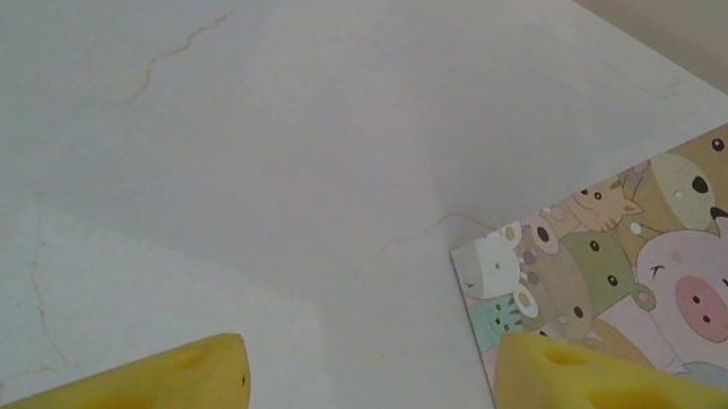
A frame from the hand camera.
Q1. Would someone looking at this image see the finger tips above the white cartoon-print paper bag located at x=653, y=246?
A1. no

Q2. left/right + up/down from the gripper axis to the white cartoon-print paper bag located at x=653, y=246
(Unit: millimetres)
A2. right by 123mm / down by 56mm

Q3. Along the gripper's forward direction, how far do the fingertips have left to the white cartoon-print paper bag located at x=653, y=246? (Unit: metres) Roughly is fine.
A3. 0.12m

